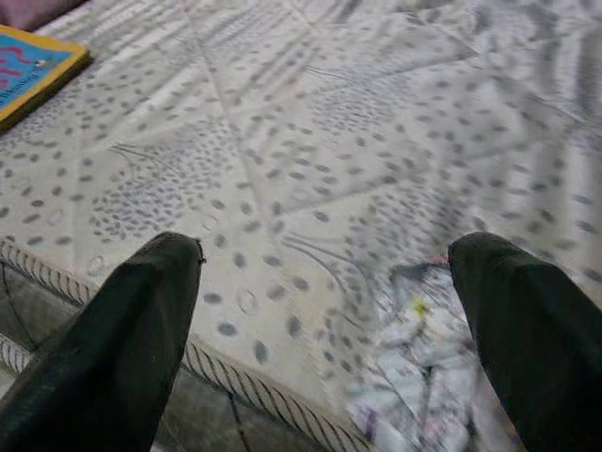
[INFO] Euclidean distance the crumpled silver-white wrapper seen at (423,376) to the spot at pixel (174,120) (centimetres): 22.6
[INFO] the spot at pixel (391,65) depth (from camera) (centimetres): 28.3
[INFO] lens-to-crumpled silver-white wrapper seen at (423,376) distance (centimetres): 12.4
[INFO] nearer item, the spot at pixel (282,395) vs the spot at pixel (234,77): spot at pixel (282,395)
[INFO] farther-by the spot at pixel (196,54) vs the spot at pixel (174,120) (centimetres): 6.0
